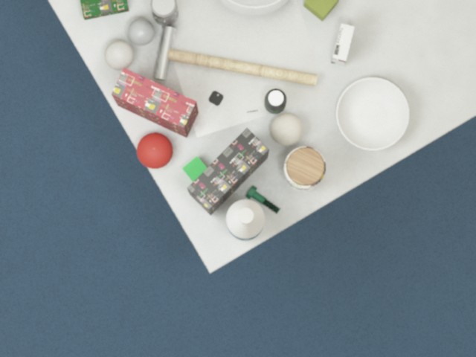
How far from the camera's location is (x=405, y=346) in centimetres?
464.5

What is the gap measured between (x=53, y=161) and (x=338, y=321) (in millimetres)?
794

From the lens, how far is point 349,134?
395.0 centimetres

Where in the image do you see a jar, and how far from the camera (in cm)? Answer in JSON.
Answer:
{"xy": [304, 169], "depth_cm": 383.2}

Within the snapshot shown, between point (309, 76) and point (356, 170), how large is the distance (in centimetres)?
21.8

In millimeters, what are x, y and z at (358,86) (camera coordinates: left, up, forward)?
(-248, 189, 3956)

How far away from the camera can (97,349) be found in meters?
4.644

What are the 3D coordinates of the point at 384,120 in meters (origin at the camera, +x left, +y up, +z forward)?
(-0.304, 0.121, 3.974)

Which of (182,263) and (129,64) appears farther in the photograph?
(182,263)

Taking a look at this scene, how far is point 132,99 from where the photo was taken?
3.761 meters

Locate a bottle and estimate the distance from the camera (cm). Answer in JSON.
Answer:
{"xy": [275, 101], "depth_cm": 387.8}

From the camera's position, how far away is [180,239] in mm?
4663

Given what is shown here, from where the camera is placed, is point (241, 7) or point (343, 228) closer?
point (241, 7)

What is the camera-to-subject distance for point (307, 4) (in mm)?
3943

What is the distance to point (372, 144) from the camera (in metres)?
3.951

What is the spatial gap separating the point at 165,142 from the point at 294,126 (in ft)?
0.868

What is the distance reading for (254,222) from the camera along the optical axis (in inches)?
147.06

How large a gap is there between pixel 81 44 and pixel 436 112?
0.750 metres
